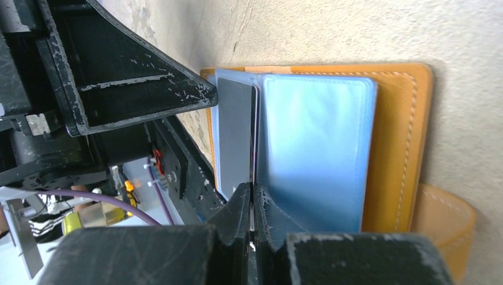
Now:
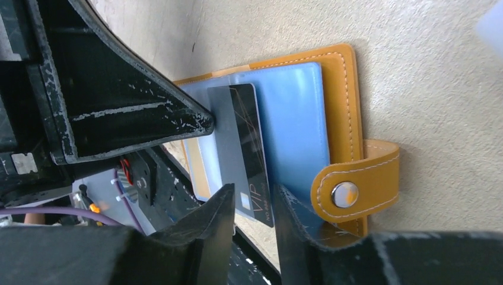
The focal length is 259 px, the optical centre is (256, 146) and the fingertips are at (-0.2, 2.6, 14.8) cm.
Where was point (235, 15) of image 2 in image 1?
[289, 16]
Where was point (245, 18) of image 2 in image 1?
[302, 20]
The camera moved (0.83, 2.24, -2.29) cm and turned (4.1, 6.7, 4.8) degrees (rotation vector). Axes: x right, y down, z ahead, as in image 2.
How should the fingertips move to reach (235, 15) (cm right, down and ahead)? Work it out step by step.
Match in image 1: (289, 16)
Lens distortion: small
With the camera's turn undone = (289, 16) rotated by (-4.1, -6.7, -4.8) degrees = (248, 38)
Shift in y = 38 − 15 = 23 px
Pixels from centre = 38 − 146 = -108 px
Depth = (focal length × move down − pixels from centre × move ahead) ÷ shift = (259 × 2.24 − (-108) × (-2.29)) ÷ 23 = (580.16 − 247.32) ÷ 23 = 332.84 ÷ 23 = 14.5 cm
Right of the camera = (x − centre x) × depth ÷ focal length = (235 − 256) × 14.5 ÷ 259 = -1.2 cm
Down from the camera = (y − centre y) × depth ÷ focal length = (15 − 146) × 14.5 ÷ 259 = -7.3 cm
Offset = (right, down, depth) − fingertips = (-1.2, -7.3, 14.5) − (-0.2, 2.6, 14.8) = (-1.0, -9.9, -0.3) cm
Between the fingers? no
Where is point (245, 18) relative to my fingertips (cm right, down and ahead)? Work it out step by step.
Match in image 1: (302, 20)
Lens distortion: small
With the camera's turn undone = (302, 20) rotated by (-4.1, -6.7, -4.8) degrees = (261, 41)
Shift in y = 41 − 18 = 23 px
Pixels from centre = 41 − 146 = -105 px
Depth = (focal length × move down − pixels from centre × move ahead) ÷ shift = (259 × 2.24 − (-105) × (-2.29)) ÷ 23 = (580.16 − 240.45) ÷ 23 = 339.71 ÷ 23 = 14.8 cm
Right of the camera = (x − centre x) × depth ÷ focal length = (245 − 256) × 14.8 ÷ 259 = -0.6 cm
Down from the camera = (y − centre y) × depth ÷ focal length = (18 − 146) × 14.8 ÷ 259 = -7.3 cm
Offset = (right, down, depth) − fingertips = (-0.6, -7.3, 14.8) − (-0.2, 2.6, 14.8) = (-0.4, -9.9, 0.0) cm
Between the fingers? no
